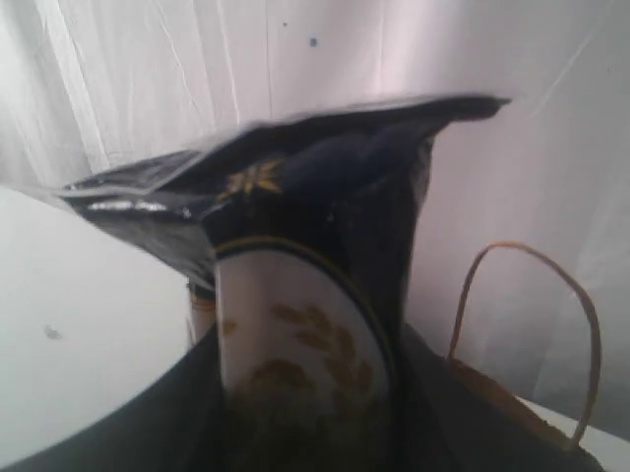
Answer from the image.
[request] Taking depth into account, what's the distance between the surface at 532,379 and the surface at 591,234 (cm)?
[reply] The 3D distance between the surface at 532,379 and the surface at 591,234 comes to 22.8 cm.
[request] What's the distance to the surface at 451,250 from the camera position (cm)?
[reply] The camera is separated from the surface at 451,250 by 58.2 cm.
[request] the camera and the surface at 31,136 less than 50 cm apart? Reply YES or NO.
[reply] NO
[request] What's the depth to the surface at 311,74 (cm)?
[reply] The depth of the surface at 311,74 is 56.4 cm.
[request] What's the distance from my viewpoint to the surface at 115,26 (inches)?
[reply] The distance between the lens and the surface at 115,26 is 28.2 in.
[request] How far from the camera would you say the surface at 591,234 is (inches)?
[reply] Seen from the camera, the surface at 591,234 lies at a depth of 18.9 in.
